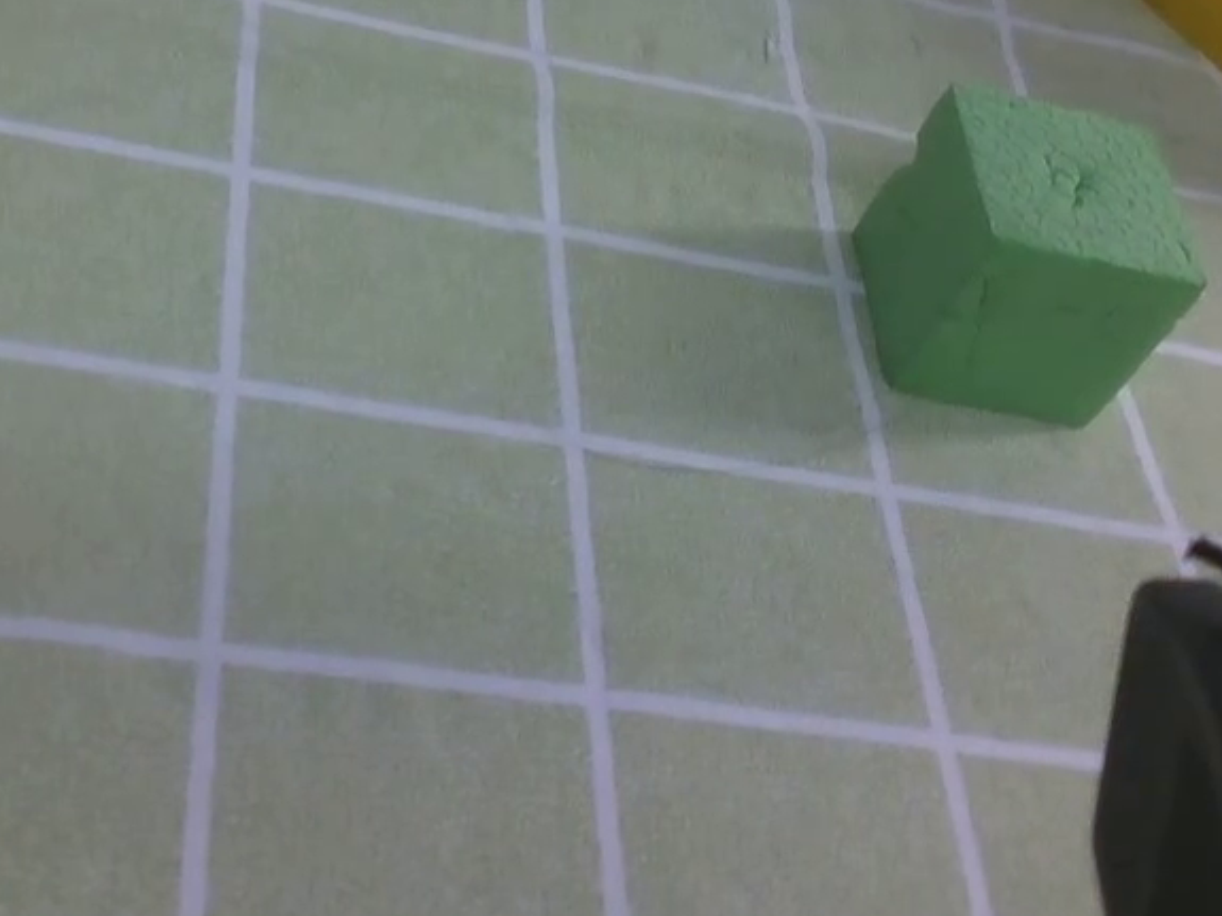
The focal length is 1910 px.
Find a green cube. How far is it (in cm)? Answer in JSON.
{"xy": [1027, 234], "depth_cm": 26.6}
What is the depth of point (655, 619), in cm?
24.1
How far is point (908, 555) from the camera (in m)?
0.262
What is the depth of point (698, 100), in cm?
31.4
